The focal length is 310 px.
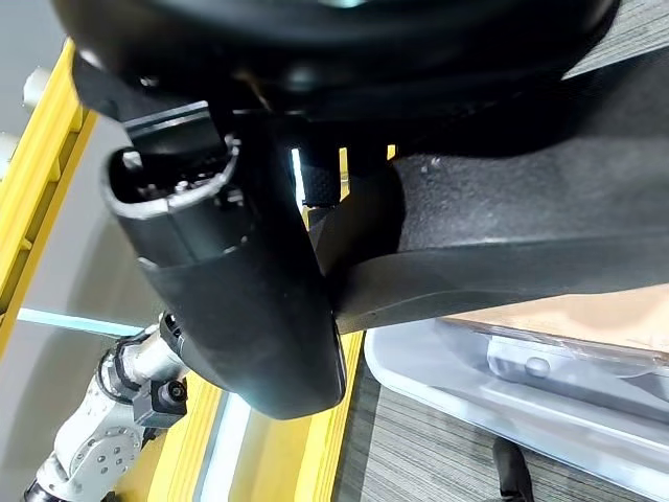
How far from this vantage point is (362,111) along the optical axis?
0.062 m

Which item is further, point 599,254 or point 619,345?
point 619,345

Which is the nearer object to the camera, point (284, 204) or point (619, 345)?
point (284, 204)

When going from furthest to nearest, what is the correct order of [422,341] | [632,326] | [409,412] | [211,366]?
[409,412], [422,341], [632,326], [211,366]

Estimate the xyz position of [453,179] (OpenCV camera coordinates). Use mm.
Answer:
(27, -19, 72)

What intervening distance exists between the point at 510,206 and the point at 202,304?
67mm

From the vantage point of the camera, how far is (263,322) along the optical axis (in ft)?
0.244

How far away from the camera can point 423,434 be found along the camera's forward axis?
81.5 centimetres

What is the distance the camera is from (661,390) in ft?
1.414

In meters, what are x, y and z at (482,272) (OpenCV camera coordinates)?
(0.033, 0.003, 0.070)

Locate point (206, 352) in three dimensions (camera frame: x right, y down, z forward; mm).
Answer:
(-32, 23, 79)

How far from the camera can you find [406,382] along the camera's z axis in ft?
1.225

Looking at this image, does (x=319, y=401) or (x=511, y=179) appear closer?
(x=511, y=179)

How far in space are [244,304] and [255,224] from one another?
19 mm

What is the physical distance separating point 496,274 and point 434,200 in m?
0.021

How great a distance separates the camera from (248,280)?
6.6 centimetres

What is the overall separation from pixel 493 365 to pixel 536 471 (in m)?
0.242

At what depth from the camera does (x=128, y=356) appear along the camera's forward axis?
279mm

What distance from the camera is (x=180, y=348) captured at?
0.850 ft

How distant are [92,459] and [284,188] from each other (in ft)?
1.109

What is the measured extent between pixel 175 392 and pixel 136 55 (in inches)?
11.37

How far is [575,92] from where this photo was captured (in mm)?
61

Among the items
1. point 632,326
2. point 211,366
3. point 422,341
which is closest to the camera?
point 211,366
